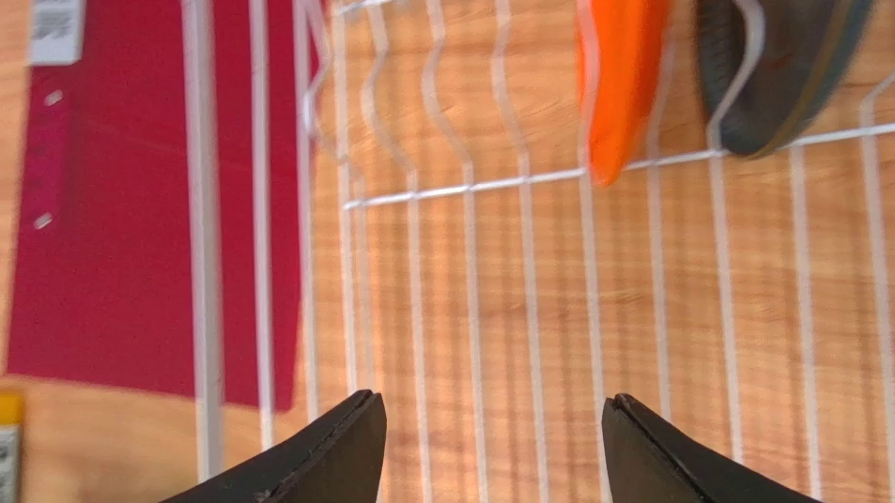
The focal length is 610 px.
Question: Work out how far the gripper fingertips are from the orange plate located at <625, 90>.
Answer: 13.0 centimetres.

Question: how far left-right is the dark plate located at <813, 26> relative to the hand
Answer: 9.8 centimetres to the right.

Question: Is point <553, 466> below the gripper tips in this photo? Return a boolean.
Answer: True.

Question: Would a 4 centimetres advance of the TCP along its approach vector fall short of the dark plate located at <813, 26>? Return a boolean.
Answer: True

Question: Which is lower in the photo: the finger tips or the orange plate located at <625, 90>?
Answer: The finger tips.

